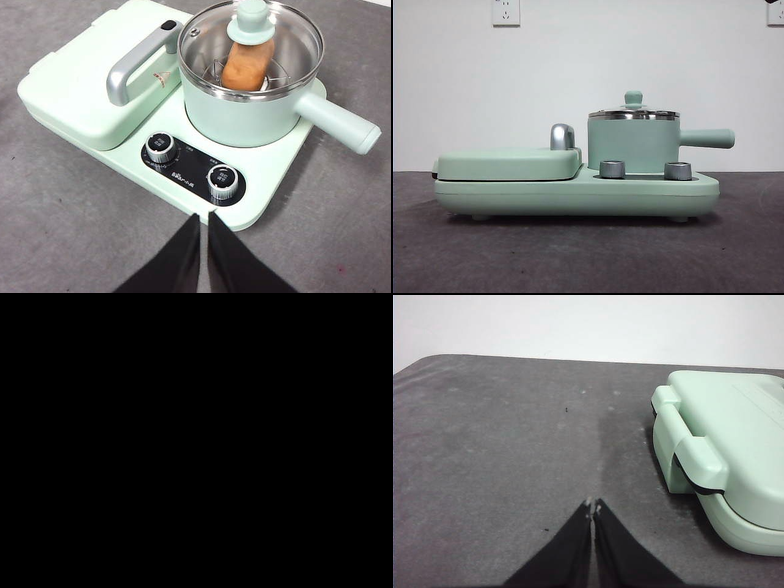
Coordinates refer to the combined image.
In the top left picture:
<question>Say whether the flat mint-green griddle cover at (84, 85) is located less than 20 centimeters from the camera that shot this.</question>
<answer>No.</answer>
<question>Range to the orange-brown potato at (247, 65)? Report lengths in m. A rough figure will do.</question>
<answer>0.33 meters.</answer>
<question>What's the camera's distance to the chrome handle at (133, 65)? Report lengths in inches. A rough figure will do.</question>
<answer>14 inches.</answer>
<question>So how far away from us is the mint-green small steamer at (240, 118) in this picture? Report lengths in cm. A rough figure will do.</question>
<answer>31 centimeters.</answer>
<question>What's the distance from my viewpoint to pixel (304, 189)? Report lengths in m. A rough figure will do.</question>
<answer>0.38 meters.</answer>
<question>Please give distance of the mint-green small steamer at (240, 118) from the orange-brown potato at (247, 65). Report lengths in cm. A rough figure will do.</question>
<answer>6 centimeters.</answer>
